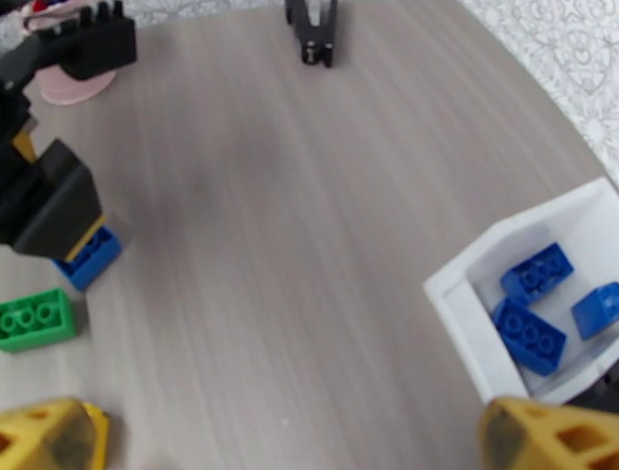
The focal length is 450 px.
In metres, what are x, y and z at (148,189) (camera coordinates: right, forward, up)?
(-0.133, 0.346, 0.037)

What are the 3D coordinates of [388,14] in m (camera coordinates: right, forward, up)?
(0.109, 0.532, 0.294)

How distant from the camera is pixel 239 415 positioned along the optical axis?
264 millimetres

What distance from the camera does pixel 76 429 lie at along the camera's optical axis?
0.268 ft

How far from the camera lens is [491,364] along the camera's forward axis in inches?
10.09

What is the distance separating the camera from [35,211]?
19.1 cm

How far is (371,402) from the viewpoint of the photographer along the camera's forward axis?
276 millimetres

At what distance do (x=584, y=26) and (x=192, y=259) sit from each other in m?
0.522

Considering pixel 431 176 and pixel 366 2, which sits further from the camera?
pixel 366 2

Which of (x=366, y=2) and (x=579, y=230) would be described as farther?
(x=366, y=2)

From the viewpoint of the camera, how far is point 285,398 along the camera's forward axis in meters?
0.273

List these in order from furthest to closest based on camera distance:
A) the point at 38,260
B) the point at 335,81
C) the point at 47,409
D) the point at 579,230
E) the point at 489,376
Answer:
1. the point at 335,81
2. the point at 579,230
3. the point at 38,260
4. the point at 489,376
5. the point at 47,409

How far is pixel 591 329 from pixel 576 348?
0.067ft

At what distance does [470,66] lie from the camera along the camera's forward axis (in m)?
0.489

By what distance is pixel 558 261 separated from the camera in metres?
0.320

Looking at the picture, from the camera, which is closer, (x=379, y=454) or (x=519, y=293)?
(x=379, y=454)

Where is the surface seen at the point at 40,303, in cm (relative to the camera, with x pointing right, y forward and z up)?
(-19.1, 26.8, -5.2)

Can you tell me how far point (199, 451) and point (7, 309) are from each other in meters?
0.170

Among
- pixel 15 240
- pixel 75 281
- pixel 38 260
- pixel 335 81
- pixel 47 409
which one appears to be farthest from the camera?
pixel 335 81

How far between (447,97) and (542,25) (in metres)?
0.220

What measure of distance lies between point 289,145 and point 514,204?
0.216 m

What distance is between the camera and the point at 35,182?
185mm

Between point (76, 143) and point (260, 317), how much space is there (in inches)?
9.51
